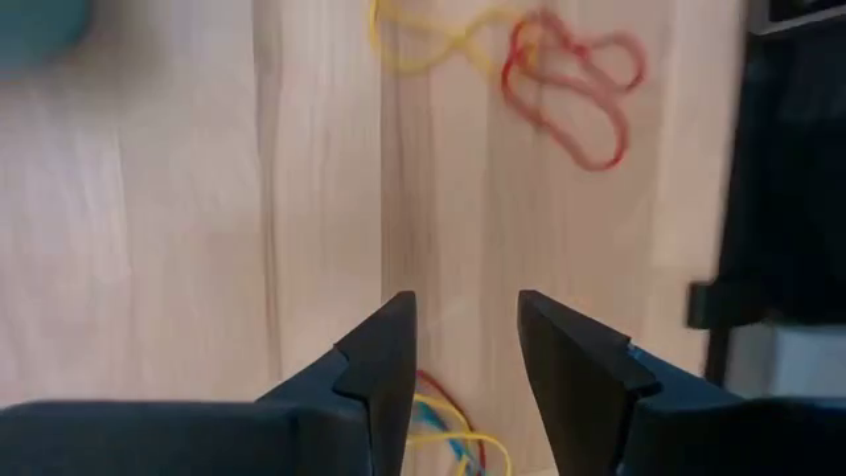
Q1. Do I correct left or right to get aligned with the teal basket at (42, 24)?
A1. I'm going with left.

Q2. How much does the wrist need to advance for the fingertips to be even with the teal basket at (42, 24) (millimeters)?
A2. Close to 41 millimeters.

